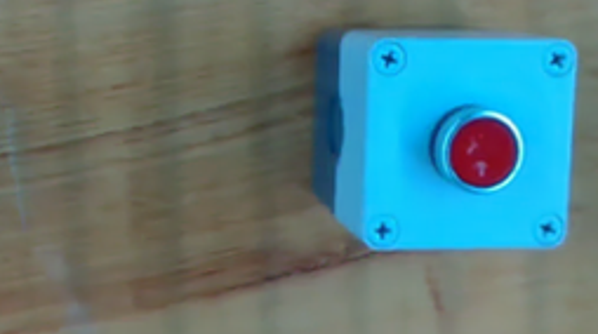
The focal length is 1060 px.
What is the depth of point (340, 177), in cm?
39.9
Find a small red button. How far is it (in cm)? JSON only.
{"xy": [483, 142], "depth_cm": 35.9}
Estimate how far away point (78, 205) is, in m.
0.44
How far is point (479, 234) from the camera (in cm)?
37.5
